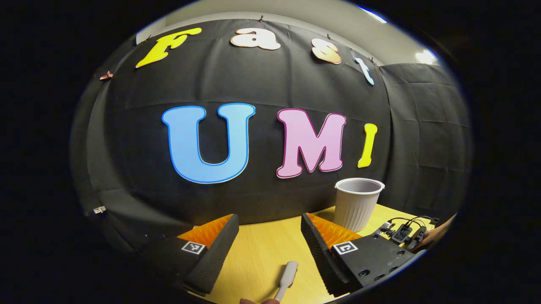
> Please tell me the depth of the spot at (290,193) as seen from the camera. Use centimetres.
about 56.1 cm
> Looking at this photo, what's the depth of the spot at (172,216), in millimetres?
about 418 mm
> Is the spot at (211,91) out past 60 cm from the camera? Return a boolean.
false
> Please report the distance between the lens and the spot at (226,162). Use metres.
about 0.443 m
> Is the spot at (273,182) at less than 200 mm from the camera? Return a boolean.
false
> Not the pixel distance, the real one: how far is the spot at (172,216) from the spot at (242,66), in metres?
about 0.749 m
